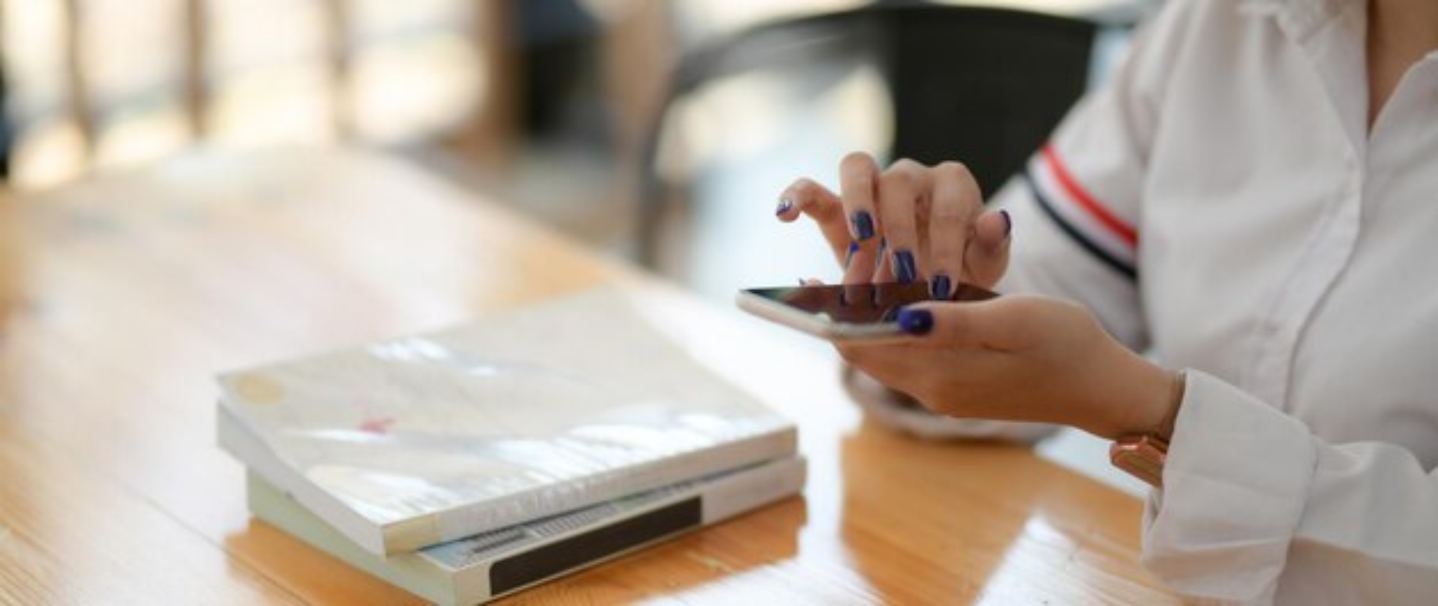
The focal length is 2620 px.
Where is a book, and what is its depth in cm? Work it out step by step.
Pixel: (495, 423)
Edge pixels: (223, 446), (784, 418)
Size in the image = √((784 − 223)² + (446 − 418)²) = 562 px
Real size ≈ 29.5 cm
Depth = focal length × real size ÷ size in the image = 2620 × 29.5 ÷ 562 = 137.5 cm
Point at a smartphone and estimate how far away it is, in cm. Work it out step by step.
Pixel: (846, 308)
Edge pixels: (740, 308), (995, 294)
Size in the image = √((995 − 740)² + (308 − 294)²) = 255 px
Real size ≈ 12.0 cm
Depth = focal length × real size ÷ size in the image = 2620 × 12.0 ÷ 255 = 123.3 cm
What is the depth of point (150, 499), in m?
1.391
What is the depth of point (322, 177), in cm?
191.4
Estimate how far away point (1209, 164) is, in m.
1.541
